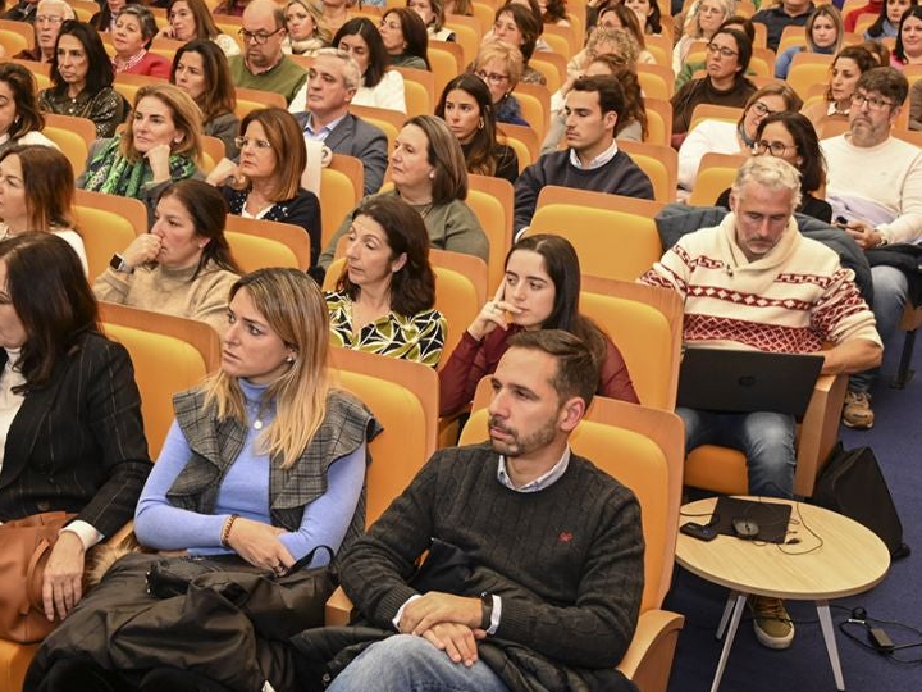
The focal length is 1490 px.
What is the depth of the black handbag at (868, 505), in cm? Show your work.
Edges: (815, 485), (909, 553)
True size ≈ 29.5 cm
Size in the image = sqrt((909 - 815)^2 + (553 - 485)^2) = 116 px
Distance from the camera = focal length * true size / size in the image = 1490 * 29.5 / 116 = 378.9 cm
